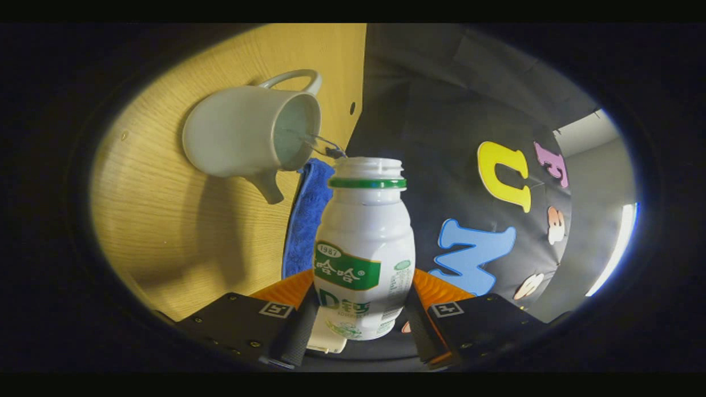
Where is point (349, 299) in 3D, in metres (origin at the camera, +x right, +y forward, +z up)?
(-0.002, 0.081, -0.063)

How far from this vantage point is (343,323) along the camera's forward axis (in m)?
0.088

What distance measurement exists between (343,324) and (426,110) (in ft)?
2.482

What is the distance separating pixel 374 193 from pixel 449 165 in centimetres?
58.3

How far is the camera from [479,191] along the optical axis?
20.33 inches

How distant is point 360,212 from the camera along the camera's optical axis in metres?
0.080

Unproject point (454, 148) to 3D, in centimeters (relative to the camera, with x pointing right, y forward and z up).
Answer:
(38.8, 55.0, 23.0)

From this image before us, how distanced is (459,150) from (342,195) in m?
0.659

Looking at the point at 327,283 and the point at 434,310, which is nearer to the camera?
the point at 434,310

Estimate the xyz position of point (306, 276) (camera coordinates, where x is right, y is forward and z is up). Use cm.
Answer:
(-3.5, 11.4, -6.6)

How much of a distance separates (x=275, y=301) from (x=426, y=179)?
1.832ft

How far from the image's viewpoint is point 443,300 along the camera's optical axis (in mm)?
74

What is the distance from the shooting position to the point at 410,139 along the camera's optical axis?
57.6 cm

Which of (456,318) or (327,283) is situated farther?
(327,283)

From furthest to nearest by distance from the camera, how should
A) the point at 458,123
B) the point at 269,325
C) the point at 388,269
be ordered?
the point at 458,123 > the point at 388,269 > the point at 269,325

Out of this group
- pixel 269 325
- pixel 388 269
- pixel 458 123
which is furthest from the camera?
pixel 458 123

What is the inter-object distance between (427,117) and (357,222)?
0.686 metres

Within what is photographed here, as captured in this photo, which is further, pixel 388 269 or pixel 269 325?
pixel 388 269

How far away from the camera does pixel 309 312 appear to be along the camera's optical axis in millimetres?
82

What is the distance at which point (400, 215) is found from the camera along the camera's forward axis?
8.6 centimetres

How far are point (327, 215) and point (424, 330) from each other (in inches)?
3.55

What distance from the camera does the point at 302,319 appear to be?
6.8cm

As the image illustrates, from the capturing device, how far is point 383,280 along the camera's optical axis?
0.080 meters
